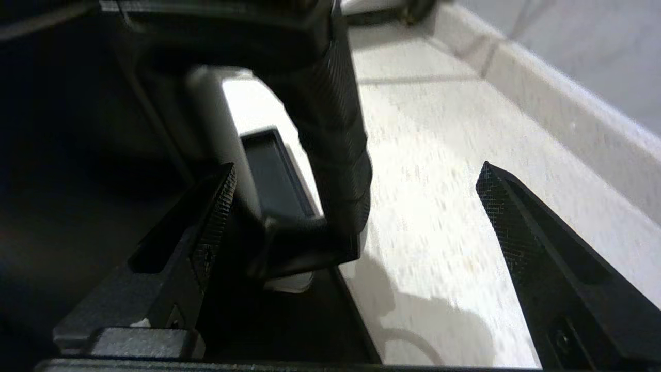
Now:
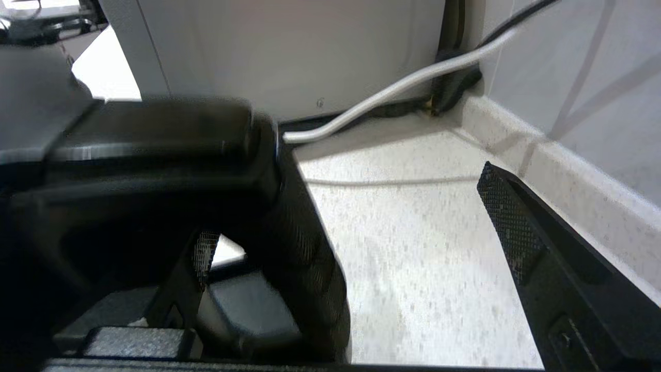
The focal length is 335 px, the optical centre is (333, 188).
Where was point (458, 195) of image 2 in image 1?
[428, 92]
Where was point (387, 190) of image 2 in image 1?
[365, 87]
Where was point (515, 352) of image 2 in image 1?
[467, 198]
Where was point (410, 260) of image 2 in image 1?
[386, 141]
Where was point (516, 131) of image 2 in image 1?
[481, 33]
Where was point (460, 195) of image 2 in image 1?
[430, 91]
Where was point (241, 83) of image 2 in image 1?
out of view
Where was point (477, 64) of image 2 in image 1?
out of view
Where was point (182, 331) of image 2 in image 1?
on the gripper
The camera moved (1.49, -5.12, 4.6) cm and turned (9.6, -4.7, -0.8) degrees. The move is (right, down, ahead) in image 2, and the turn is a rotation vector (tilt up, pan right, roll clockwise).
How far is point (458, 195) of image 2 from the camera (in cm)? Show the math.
Same point in image 1: (428, 92)
Lens distortion: small
Without the rotation = (428, 92) rotated by (-9.6, 4.7, 0.8) degrees = (456, 150)
Parallax in y = 150 − 195 = -45 px
Pixels from centre = 150 − 188 = -38 px
Depth = (focal length × move down − pixels from centre × move ahead) / parallax = (335 × (-5.12) − (-38) × 4.6) / (-45) = (-1715.2 − (-174.8)) / (-45) = -1540.4 / (-45) = 34.2 cm
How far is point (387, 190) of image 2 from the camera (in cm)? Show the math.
Same point in image 1: (365, 87)
Lens distortion: small
Without the rotation = (365, 87) rotated by (-9.6, 4.7, 0.8) degrees = (392, 146)
Parallax in y = 146 − 190 = -44 px
Pixels from centre = 146 − 188 = -42 px
Depth = (focal length × move down − pixels from centre × move ahead) / parallax = (335 × (-5.12) − (-42) × 4.6) / (-44) = (-1715.2 − (-193.2)) / (-44) = -1522 / (-44) = 34.6 cm
